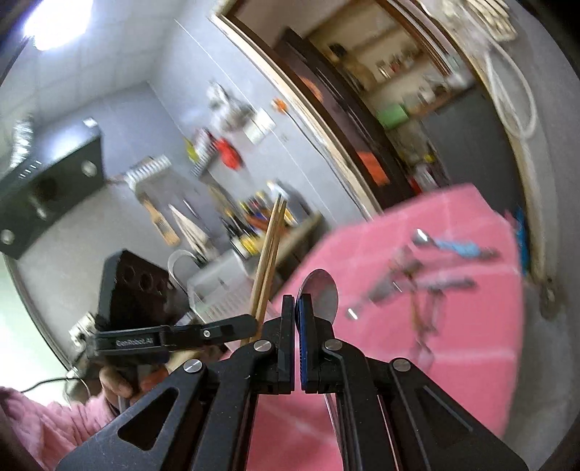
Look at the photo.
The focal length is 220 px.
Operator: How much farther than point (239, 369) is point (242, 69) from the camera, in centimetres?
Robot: 71.4 centimeters
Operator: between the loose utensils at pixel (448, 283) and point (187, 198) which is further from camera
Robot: point (187, 198)
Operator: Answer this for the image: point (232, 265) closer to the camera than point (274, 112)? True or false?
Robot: true
